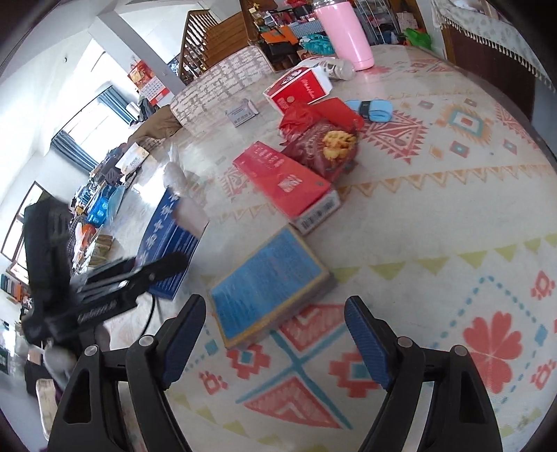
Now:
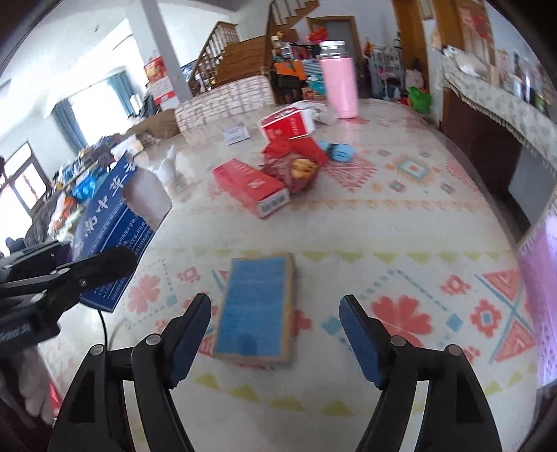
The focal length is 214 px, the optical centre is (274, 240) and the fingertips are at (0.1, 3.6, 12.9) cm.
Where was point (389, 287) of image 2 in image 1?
[480, 303]
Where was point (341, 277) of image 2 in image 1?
[426, 299]
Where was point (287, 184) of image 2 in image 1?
[322, 170]
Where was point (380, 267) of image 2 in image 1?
[469, 274]
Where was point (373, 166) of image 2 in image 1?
[421, 123]
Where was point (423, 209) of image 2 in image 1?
[497, 178]
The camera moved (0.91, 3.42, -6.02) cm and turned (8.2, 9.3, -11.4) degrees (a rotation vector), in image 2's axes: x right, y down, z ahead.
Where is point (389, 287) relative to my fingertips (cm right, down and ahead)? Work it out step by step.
Same point in image 1: (480, 303)
Lens distortion: too large to triangulate
Estimated depth ≈ 14.6 cm
Right of the camera ≈ 8.9 cm
Down from the camera ≈ 3.7 cm
From the fingertips = (right, down, depth) - fingertips = (8.9, 3.7, 14.6) - (0.1, 3.6, 12.9) = (8.8, 0.1, 1.7) cm
Would the fingertips close on that exact spot? no
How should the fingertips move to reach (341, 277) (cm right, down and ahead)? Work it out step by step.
Same point in image 1: (426, 299)
Lens distortion: too large to triangulate
Estimated depth ≈ 16.4 cm
Right of the camera ≈ 5.4 cm
Down from the camera ≈ 3.0 cm
From the fingertips = (right, down, depth) - fingertips = (5.4, 3.0, 16.4) - (0.1, 3.6, 12.9) = (5.3, -0.6, 3.5) cm
Would the fingertips close on that exact spot? no
